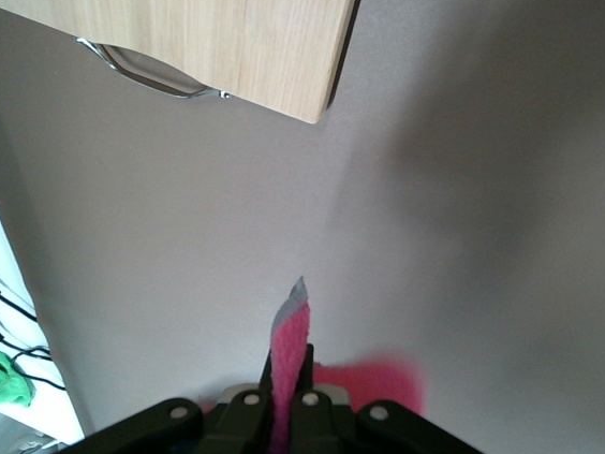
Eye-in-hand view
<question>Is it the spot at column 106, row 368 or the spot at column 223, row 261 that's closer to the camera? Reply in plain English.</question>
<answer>The spot at column 223, row 261 is closest.</answer>
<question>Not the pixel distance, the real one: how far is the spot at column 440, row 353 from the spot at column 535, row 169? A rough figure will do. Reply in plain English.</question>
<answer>Best guess: 19 centimeters.</answer>
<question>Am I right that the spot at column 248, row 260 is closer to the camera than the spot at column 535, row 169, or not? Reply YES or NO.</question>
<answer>NO</answer>
